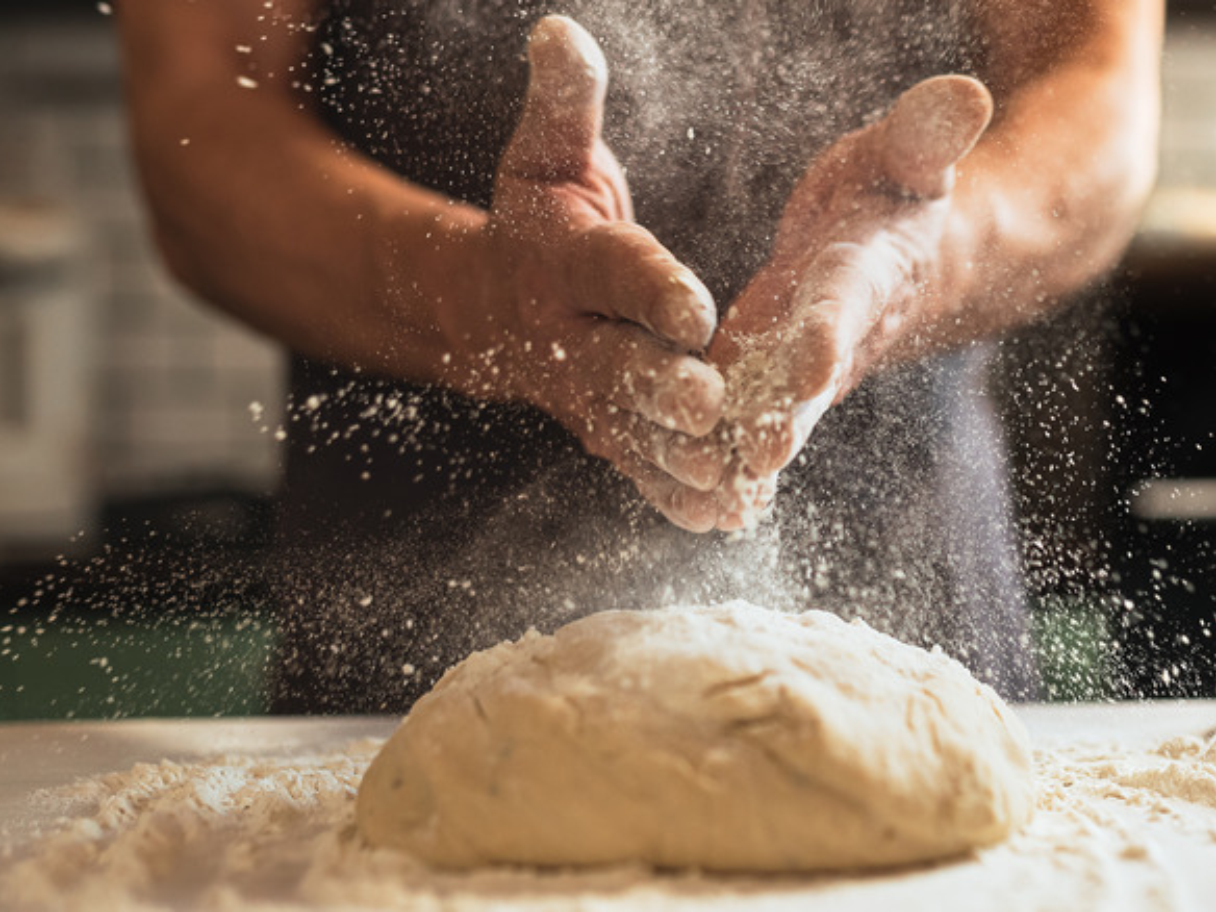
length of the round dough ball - 0.19 m.
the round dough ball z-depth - 0.49 m.
